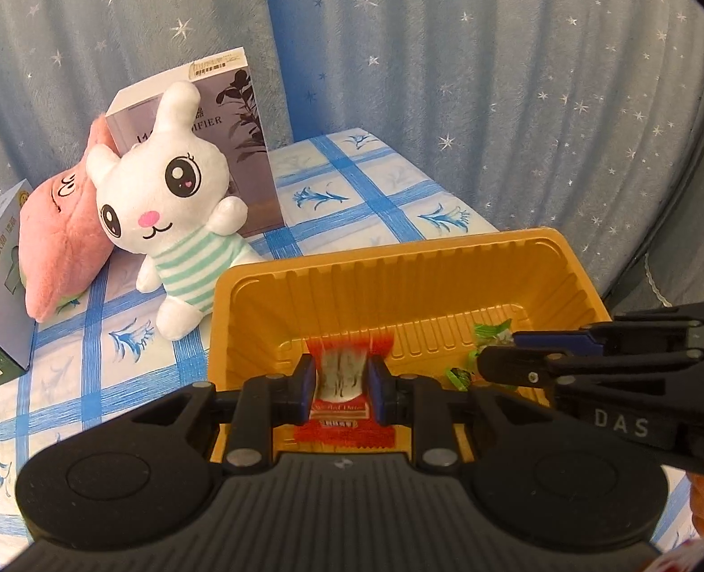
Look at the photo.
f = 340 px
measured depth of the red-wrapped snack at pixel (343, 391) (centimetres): 13.4
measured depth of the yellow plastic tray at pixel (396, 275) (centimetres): 24.0
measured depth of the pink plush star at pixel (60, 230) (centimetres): 24.4
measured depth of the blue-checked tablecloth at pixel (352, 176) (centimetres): 41.8
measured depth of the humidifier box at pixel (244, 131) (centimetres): 26.6
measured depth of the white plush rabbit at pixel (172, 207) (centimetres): 21.0
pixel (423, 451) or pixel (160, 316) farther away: pixel (160, 316)
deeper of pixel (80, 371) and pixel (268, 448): pixel (80, 371)
